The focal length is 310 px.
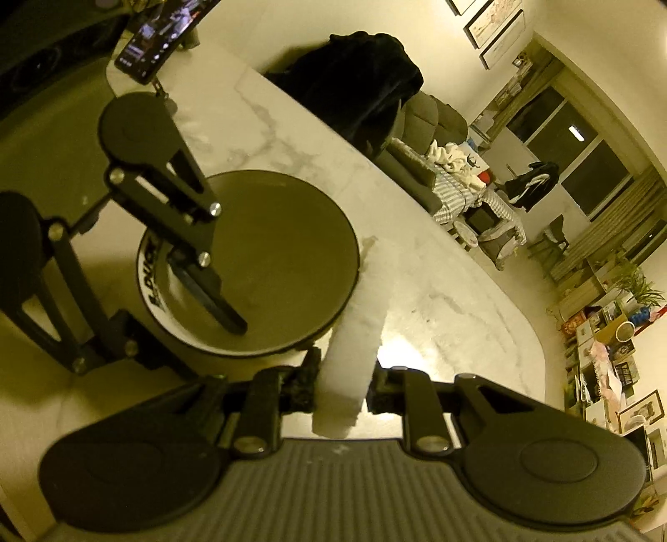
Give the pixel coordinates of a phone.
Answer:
[156,40]

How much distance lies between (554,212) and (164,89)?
4620 mm

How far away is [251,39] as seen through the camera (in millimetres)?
765

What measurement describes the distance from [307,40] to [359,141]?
47.3 centimetres

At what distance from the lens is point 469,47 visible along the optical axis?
1663 mm

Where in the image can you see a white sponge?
[354, 333]

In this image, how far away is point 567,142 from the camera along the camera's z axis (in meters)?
3.192

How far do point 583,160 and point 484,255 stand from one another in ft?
8.464

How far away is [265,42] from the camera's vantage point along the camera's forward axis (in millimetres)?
813

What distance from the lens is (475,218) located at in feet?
8.927

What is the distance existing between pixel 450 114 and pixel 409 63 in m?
1.772

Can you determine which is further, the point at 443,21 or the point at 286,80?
the point at 443,21

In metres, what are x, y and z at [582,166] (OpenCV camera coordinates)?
(3.347, -1.572, 3.176)

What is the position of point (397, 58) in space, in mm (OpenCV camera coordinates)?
(173, -707, 803)

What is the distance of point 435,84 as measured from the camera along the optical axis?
6.130ft

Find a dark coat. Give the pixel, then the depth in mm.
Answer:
[363,84], 836 mm

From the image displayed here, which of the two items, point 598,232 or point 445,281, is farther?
point 598,232

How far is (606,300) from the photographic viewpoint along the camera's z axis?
259.5 centimetres

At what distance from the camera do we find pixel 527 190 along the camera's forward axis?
295.4 centimetres

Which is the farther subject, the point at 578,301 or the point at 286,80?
the point at 578,301
